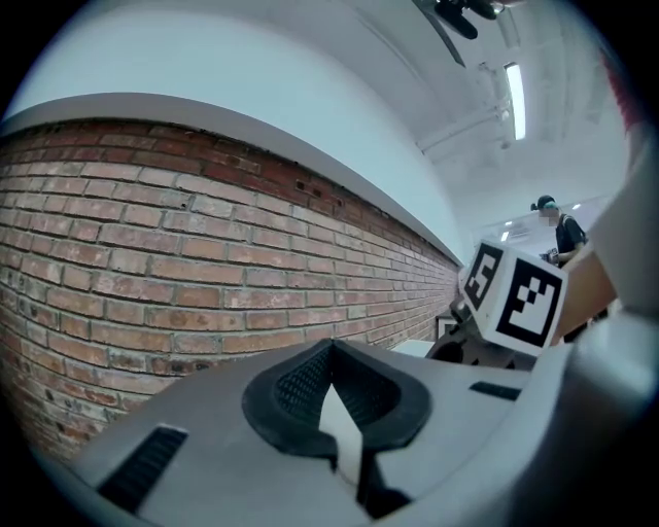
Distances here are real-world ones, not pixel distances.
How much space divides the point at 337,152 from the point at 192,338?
2.353 ft

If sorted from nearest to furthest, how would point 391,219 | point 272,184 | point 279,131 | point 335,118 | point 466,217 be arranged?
point 279,131 → point 272,184 → point 335,118 → point 391,219 → point 466,217

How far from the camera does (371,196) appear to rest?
2.289 ft

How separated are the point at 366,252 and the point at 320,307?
35.2 cm

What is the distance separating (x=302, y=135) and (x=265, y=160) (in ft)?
0.521

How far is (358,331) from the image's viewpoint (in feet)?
2.030

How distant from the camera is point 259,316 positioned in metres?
0.394

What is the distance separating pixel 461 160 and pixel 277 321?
3.513 metres

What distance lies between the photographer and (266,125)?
339 mm

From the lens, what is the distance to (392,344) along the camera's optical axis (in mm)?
769

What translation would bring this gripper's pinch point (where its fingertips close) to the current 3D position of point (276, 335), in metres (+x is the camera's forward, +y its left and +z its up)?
(0.301, 0.162, -0.154)

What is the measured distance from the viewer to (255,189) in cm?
43.9

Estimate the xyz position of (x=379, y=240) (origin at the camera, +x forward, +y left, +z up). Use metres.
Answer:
(0.823, -0.268, 0.124)

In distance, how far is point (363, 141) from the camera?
65.9cm

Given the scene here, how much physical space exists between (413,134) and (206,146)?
262.5cm

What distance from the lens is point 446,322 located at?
1220mm

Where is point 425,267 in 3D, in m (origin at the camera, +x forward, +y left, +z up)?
(1.257, -0.848, -0.037)

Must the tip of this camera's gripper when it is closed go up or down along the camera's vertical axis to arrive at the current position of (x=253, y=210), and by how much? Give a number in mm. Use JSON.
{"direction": "up", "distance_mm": 211}

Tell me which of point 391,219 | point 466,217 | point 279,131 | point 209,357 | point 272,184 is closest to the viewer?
point 209,357

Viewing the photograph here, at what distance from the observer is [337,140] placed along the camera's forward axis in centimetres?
51.8

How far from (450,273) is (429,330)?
1312mm

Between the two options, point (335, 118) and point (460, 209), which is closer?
point (335, 118)

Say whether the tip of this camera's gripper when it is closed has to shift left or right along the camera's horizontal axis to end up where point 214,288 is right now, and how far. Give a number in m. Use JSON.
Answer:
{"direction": "left", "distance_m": 0.296}

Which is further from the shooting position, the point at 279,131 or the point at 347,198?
the point at 347,198

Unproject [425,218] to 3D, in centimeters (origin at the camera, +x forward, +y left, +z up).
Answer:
(102.8, -70.8, 32.9)

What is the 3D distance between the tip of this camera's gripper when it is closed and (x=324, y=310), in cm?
43.6

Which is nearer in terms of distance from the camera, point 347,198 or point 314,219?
point 314,219
